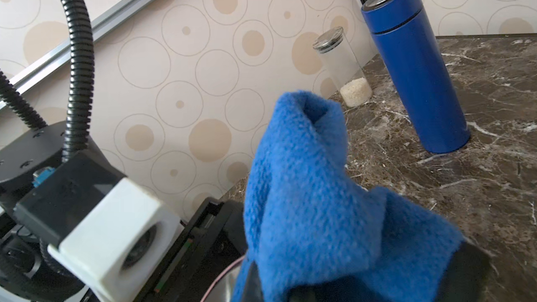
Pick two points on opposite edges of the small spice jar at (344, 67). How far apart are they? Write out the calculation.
Physical size ≈ 6.1 cm
Edge pixels: (330, 74), (357, 61)
Apparent size = √((357 - 330)² + (74 - 61)²) = 30 px
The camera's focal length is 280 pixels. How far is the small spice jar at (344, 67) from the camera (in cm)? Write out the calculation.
Depth = focal length × physical size / apparent size = 280 × 6.1 / 30 = 56.9 cm
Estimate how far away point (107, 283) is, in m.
0.095
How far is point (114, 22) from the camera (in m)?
0.555
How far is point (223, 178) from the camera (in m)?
0.731
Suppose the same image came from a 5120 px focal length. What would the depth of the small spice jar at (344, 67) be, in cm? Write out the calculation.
Depth = focal length × physical size / apparent size = 5120 × 6.1 / 30 = 1041.1 cm
